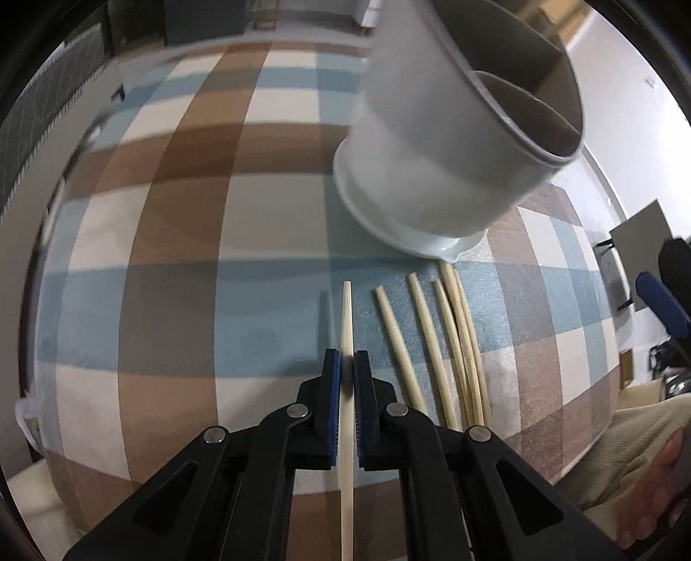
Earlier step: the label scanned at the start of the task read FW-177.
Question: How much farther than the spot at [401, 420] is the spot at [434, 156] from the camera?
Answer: With the spot at [401, 420] set to zero depth, the spot at [434, 156] sits at 3.1 cm.

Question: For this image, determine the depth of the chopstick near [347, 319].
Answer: The chopstick near [347, 319] appears at a camera distance of 13.6 cm.

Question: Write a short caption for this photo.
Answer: A black gripper holds a thin wooden stick above a checkered tabletop, near more sticks and a white container.

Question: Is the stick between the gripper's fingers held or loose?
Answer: It looks held

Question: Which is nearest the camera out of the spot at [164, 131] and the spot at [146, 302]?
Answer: Of the spot at [164, 131] and the spot at [146, 302], the one in front from the camera's view is the spot at [146, 302].

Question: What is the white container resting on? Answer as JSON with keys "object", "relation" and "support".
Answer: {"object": "white container", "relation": "on", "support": "checkered tabletop"}

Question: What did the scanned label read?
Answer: FW-177

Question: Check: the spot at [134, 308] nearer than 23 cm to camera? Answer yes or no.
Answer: Yes.

